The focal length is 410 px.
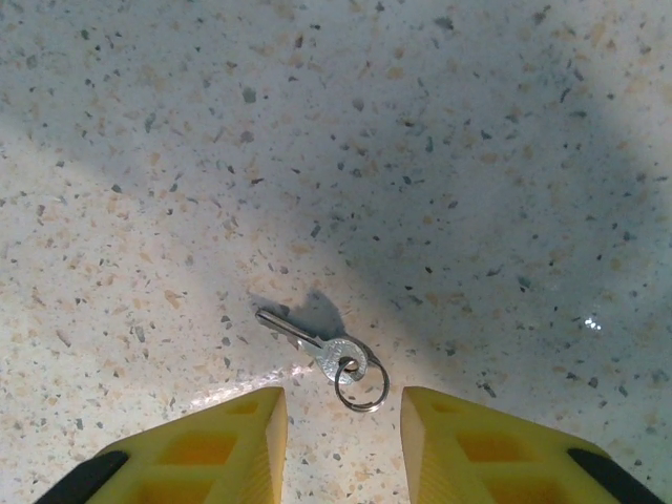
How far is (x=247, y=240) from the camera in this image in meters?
0.11

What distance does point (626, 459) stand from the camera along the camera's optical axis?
0.11 metres

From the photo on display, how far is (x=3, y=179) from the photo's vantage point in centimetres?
11.9

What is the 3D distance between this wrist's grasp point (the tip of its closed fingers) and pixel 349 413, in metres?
0.03

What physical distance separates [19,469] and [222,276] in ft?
0.35

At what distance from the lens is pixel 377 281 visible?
0.11m

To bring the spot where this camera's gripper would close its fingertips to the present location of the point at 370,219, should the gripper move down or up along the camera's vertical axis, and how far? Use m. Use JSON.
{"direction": "up", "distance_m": 0.044}

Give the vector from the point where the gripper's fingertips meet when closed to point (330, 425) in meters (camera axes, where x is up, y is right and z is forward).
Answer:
(-0.015, -0.004, 0.028)

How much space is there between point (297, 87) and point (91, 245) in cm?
7.5

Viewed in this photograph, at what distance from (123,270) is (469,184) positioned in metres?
0.10

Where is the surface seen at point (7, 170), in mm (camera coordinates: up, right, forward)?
(25, -96, 119)

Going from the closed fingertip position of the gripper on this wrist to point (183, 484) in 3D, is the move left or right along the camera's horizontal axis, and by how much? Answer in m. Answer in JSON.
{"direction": "left", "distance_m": 0.024}

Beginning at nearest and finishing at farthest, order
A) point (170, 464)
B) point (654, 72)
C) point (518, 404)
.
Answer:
point (170, 464) < point (654, 72) < point (518, 404)

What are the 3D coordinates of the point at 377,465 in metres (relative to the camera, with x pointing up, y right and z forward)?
(-0.062, 0.012, 0.121)

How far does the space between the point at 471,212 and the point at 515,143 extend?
19 mm

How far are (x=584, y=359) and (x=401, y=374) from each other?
48 millimetres

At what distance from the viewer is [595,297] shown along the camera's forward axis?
103 mm

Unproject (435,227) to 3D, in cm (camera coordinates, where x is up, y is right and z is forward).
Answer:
(0.7, 2.5, 10.5)

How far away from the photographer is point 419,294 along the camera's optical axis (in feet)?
0.36

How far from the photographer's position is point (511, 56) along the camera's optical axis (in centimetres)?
9.4

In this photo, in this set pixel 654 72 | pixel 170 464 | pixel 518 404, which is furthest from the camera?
pixel 518 404

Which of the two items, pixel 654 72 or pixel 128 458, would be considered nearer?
pixel 128 458

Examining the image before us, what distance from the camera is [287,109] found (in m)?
0.10

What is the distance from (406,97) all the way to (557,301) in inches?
2.52

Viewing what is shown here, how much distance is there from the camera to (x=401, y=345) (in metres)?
0.11

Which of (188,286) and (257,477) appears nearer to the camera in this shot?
(257,477)

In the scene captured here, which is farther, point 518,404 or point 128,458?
point 518,404
